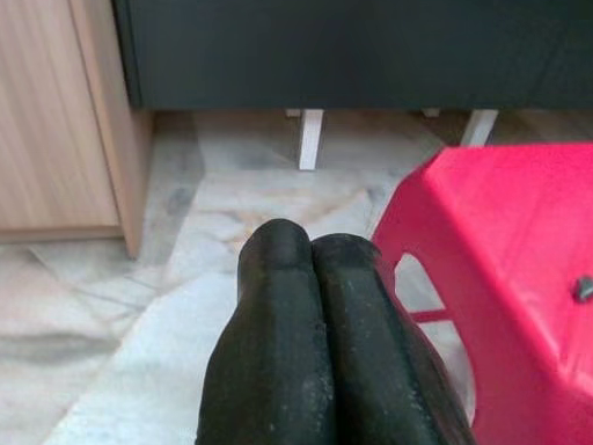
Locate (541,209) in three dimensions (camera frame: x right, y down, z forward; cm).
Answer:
(19.2, -1.0, 38.0)

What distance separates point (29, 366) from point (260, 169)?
621 millimetres

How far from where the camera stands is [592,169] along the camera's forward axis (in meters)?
0.434

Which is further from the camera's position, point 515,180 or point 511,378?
point 515,180

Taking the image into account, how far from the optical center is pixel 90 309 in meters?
0.786

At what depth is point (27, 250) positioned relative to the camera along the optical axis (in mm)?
857

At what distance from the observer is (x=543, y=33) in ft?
2.867

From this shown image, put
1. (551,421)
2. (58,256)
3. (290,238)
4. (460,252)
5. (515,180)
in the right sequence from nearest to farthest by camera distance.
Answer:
(290,238), (551,421), (460,252), (515,180), (58,256)

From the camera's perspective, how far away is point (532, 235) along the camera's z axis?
35.4 centimetres

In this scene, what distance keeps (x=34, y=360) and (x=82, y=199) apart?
0.858 feet

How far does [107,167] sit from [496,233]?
578mm

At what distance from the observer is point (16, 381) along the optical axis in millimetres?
683

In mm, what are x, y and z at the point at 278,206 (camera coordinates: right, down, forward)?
(-40, -33, 1019)

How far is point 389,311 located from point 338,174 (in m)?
1.070

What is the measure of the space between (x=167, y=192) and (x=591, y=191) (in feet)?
2.642

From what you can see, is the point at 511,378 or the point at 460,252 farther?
the point at 460,252

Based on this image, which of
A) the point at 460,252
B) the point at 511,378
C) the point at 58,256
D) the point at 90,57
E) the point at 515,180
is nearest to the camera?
the point at 511,378

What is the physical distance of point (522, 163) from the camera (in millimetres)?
429

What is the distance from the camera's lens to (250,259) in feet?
0.279

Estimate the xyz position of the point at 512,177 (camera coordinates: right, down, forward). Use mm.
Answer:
(182, -38, 409)

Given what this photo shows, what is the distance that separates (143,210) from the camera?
93.4cm

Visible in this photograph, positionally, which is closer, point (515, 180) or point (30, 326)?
point (515, 180)

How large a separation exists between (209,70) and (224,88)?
44 millimetres
